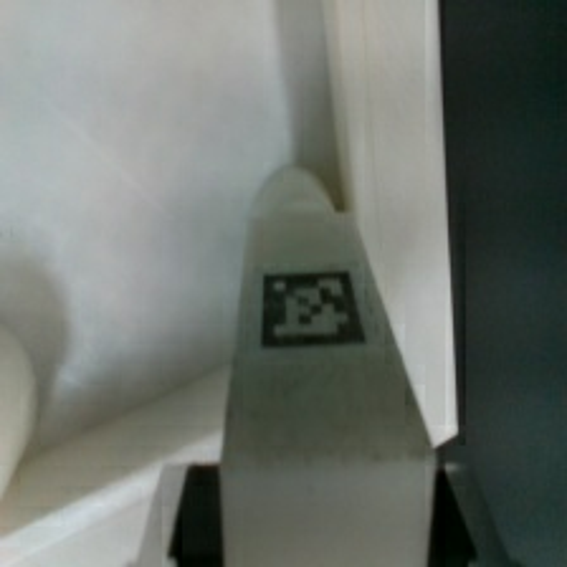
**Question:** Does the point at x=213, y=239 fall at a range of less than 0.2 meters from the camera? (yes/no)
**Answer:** Yes

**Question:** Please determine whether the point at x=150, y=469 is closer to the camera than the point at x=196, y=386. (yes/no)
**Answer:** Yes

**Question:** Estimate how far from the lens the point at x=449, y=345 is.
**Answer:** 0.130 meters

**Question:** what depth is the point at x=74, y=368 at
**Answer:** 0.145 meters

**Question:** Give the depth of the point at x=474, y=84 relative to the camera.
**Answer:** 0.141 meters

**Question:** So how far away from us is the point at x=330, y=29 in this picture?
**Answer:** 0.128 meters

